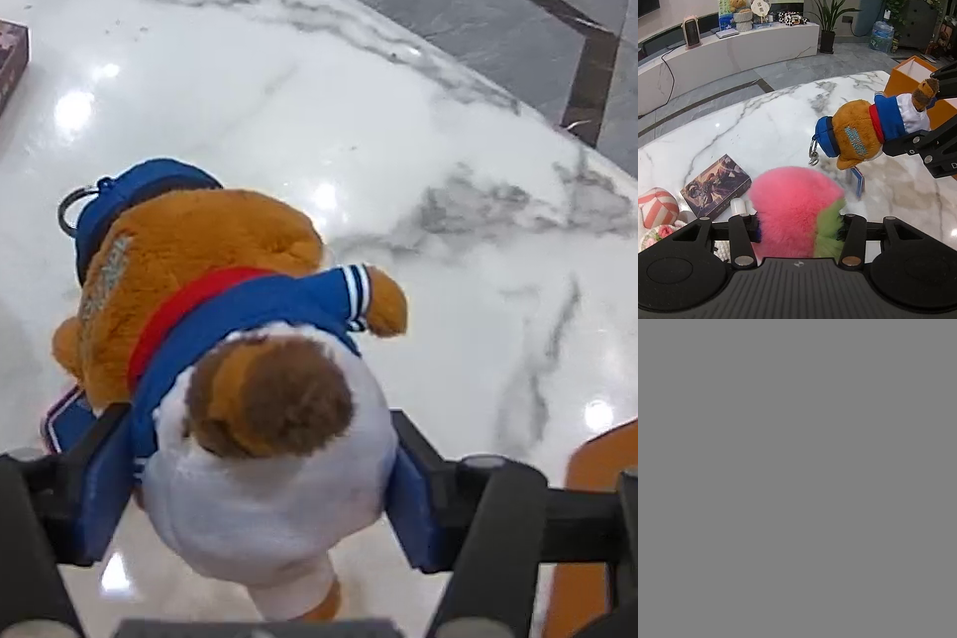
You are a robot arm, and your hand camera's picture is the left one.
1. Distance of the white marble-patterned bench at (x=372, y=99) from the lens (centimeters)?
34.9
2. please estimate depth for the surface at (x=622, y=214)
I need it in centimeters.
36.7
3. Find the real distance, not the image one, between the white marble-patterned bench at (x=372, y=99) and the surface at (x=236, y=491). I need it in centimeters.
28.0
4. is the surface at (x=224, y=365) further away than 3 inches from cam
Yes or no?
yes
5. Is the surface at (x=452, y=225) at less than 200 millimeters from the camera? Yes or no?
no
